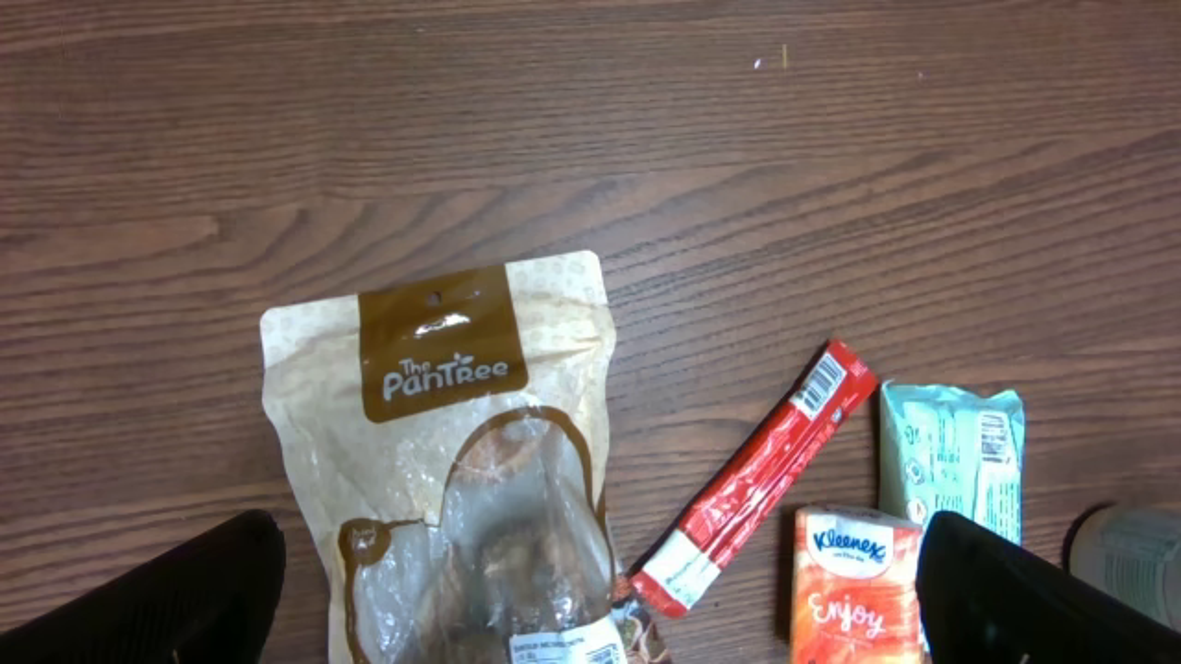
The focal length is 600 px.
Which way must the camera pan, left or right, for the teal packet located at (951, 452) to leave the frame without ever passing the middle? Left.
After a horizontal flip of the picture, which one should I tell a viewer is the rightmost, the brown snack pouch or the red stick pack located at (766, 469)? The brown snack pouch.
Which direction, left or right, would a camera pan that heads toward the teal packet located at (951, 452)? Right.
Sweeping the gripper from the image's right edge toward its left edge, which object does it meet first, the brown snack pouch or the red stick pack located at (766, 469)? The red stick pack.
To drag the orange Kleenex pack located at (858, 581) away from the centre of the photo, which way should it be pulled, left or right? Right.
Sweeping a ruler's edge bottom-to-top across the picture, which object does it meet first, the orange Kleenex pack located at (858, 581) or the red stick pack located at (766, 469)? The orange Kleenex pack.
